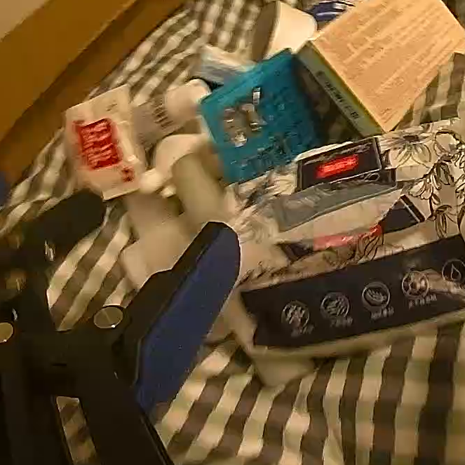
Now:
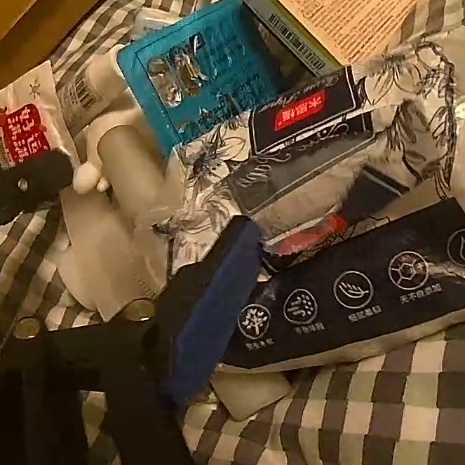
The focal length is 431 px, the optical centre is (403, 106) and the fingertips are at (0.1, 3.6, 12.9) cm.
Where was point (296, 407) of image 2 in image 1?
[320, 381]
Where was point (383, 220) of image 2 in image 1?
[401, 247]
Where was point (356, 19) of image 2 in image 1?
[389, 81]
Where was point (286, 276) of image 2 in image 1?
[323, 282]
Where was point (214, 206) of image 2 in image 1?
[258, 222]
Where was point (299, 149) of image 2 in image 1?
[336, 188]
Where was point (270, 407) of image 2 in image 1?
[296, 381]
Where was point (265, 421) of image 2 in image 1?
[293, 391]
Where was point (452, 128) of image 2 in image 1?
out of view
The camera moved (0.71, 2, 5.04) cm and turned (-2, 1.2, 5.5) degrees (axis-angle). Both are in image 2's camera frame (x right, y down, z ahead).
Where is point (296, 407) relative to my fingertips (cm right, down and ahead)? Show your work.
Same point in image 1: (320, 381)
Lens distortion: too large to triangulate
Depth: about 11.0 cm
Right of the camera: about -3.4 cm
Down from the camera: about 9.6 cm
Offset = (right, down, depth) - fingertips = (-3.4, 9.6, 11.0) - (0.1, 3.6, 12.9) = (-3.5, 6.0, -1.9) cm
If I closed now, would that point be between the fingertips? no
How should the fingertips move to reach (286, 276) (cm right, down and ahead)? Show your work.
Same point in image 1: (323, 282)
Lens distortion: too large to triangulate
Depth: about 11.2 cm
Right of the camera: about -3.3 cm
Down from the camera: about 4.8 cm
Offset = (right, down, depth) - fingertips = (-3.3, 4.8, 11.2) - (0.1, 3.6, 12.9) = (-3.4, 1.2, -1.7) cm
If I closed now, would that point be between the fingertips? maybe
